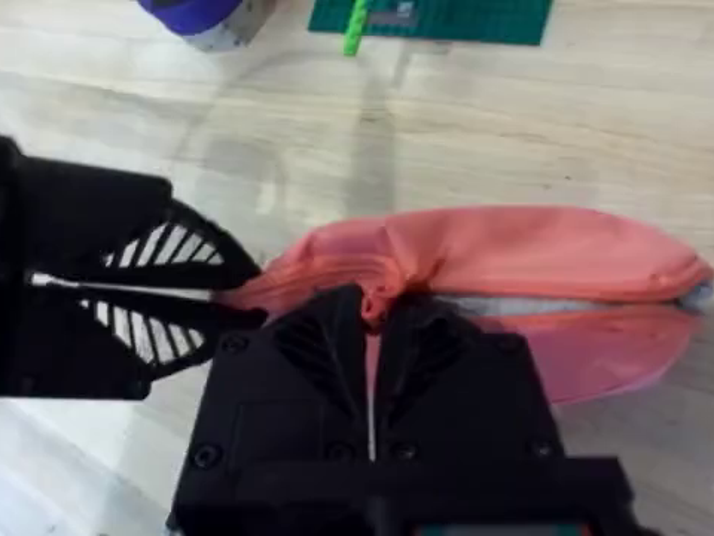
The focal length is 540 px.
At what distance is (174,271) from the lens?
0.744 feet

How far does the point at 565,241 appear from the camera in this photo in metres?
0.20

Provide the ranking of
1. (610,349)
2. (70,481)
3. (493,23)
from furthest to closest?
(70,481) → (493,23) → (610,349)

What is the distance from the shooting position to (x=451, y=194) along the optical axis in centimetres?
31.0

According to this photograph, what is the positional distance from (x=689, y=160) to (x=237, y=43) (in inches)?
12.22

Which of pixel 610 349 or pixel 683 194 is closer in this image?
pixel 610 349

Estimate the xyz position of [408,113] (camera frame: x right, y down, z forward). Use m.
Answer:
(0.031, -0.094, 0.331)

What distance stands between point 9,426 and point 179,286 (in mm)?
337

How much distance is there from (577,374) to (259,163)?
25.9 centimetres

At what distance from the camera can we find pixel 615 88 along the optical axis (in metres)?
0.28

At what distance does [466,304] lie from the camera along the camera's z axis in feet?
0.66

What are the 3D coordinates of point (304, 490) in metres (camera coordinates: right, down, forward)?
(-0.010, 0.043, 0.106)

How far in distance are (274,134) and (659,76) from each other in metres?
0.23

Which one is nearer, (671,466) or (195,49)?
(671,466)

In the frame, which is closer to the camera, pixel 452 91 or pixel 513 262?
pixel 513 262

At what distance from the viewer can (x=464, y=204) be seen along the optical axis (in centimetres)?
30.5

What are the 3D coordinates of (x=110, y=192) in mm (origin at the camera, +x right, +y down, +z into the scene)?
(-95, -29, 211)

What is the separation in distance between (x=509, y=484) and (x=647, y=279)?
12.2 cm

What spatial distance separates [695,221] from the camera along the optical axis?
251 mm

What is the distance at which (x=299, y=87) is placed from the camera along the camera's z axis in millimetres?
373

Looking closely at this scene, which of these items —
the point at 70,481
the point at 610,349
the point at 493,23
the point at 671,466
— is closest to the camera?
the point at 610,349

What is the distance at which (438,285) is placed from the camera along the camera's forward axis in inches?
7.91

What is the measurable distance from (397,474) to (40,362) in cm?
15.0
